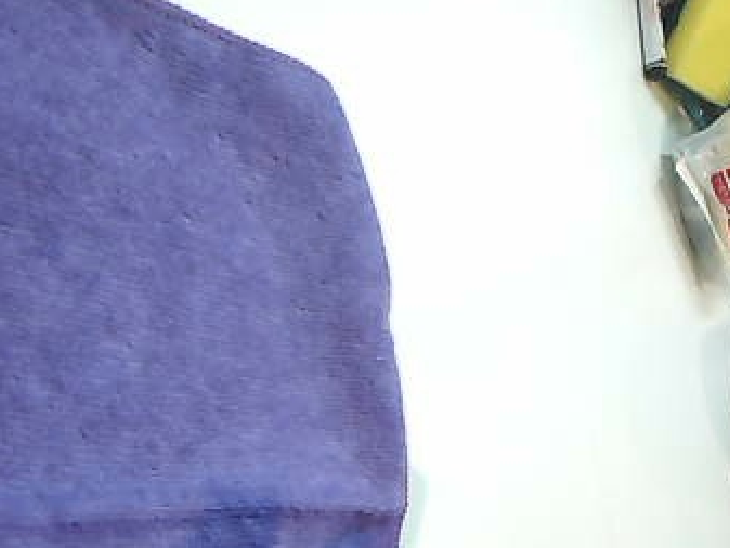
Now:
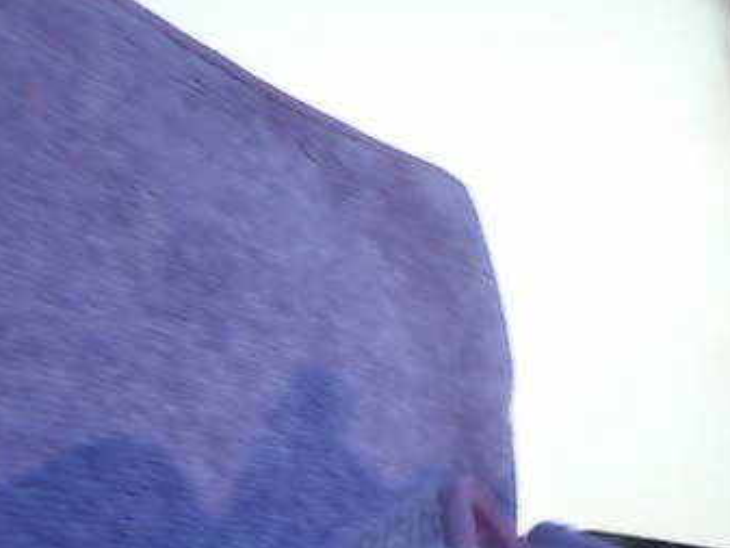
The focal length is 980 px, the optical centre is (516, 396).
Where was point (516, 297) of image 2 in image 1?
[391, 201]
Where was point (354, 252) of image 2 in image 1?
[204, 152]
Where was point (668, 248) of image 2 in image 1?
[554, 149]
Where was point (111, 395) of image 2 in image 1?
out of view
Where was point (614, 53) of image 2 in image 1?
out of view
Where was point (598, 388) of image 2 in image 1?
[484, 294]
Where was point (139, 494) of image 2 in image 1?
out of view
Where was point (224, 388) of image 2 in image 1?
[59, 299]
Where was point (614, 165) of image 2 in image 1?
[493, 61]
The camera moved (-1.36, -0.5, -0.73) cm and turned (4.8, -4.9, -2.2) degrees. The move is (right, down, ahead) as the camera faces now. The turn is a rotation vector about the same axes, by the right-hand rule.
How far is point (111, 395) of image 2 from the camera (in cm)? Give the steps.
Match in image 1: out of view, so can't triangulate
Estimated depth ≈ 23.8 cm
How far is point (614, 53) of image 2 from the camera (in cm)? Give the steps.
Match in image 1: out of view, so can't triangulate
Estimated depth ≈ 53.5 cm
